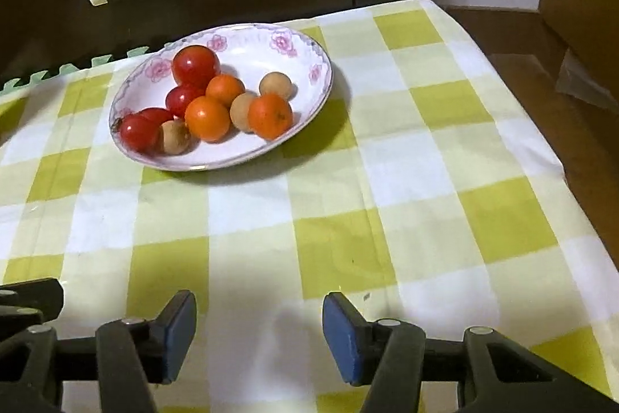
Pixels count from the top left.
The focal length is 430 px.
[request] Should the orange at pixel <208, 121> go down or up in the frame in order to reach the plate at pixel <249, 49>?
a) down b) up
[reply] b) up
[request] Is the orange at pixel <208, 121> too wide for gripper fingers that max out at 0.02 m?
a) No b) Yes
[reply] b) Yes
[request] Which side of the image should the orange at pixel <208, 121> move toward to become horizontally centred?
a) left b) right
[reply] b) right
